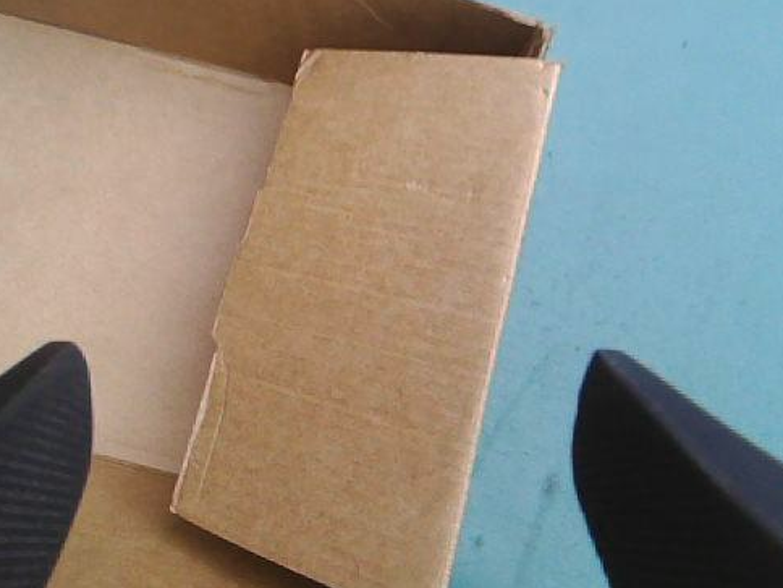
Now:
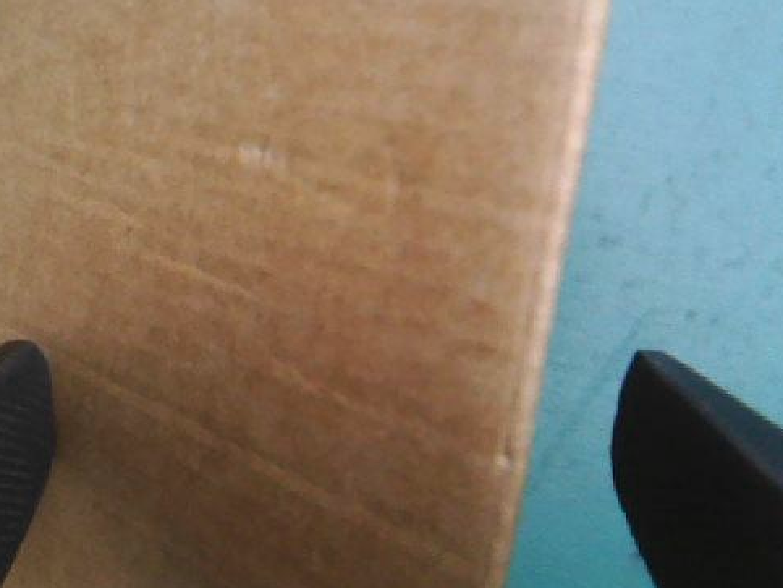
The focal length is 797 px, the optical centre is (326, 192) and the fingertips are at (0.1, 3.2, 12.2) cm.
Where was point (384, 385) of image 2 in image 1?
[463, 261]
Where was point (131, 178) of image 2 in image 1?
[351, 197]
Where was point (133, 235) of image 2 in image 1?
[349, 219]
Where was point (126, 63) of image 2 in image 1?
[356, 154]
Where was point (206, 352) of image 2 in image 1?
[382, 261]
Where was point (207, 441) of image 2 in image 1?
[380, 296]
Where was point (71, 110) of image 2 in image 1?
[323, 172]
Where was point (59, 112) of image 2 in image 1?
[315, 173]
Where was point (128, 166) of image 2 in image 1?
[350, 192]
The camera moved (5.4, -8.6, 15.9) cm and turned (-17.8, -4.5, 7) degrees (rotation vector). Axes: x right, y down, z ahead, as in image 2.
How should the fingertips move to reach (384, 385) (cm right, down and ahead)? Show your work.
Match in image 1: (463, 261)
Lens distortion: small
Without the rotation = (463, 261) rotated by (17.8, 4.5, -7) degrees = (525, -13)
Parallax in y = -13 - 385 = -398 px
Pixels from centre = -13 - 192 = -205 px
Depth = (focal length * move down - pixels from centre * move ahead) / parallax = (797 * (-8.6) - (-205) * 15.9) / (-398) = (-6854.2 - (-3259.5)) / (-398) = -3594.7 / (-398) = 9.0 cm
Right of the camera = (x - centre x) * depth / focal length = (384 - 326) * 9.0 / 797 = 0.7 cm
Down from the camera = (y - centre y) * depth / focal length = (385 - 192) * 9.0 / 797 = 2.2 cm
Offset = (right, down, depth) - fingertips = (0.7, 2.2, 9.0) - (0.1, 3.2, 12.2) = (0.6, -1.0, -3.2) cm
Between the fingers? no
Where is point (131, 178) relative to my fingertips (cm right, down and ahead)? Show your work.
Match in image 1: (351, 197)
Lens distortion: small
Without the rotation = (351, 197) rotated by (17.8, 4.5, -7) degrees = (402, -66)
Parallax in x = 402 - 131 = 271 px
Pixels from centre = 402 - 326 = 76 px
Depth = (focal length * move right - pixels from centre * move ahead) / parallax = (797 * 5.4 - 76 * 15.9) / 271 = (4303.8 - 1208.4) / 271 = 3095.4 / 271 = 11.4 cm
Right of the camera = (x - centre x) * depth / focal length = (131 - 326) * 11.4 / 797 = -2.8 cm
Down from the camera = (y - centre y) * depth / focal length = (178 - 192) * 11.4 / 797 = -0.2 cm
Offset = (right, down, depth) - fingertips = (-2.8, -0.2, 11.4) - (0.1, 3.2, 12.2) = (-2.9, -3.4, -0.8) cm
Between the fingers? no
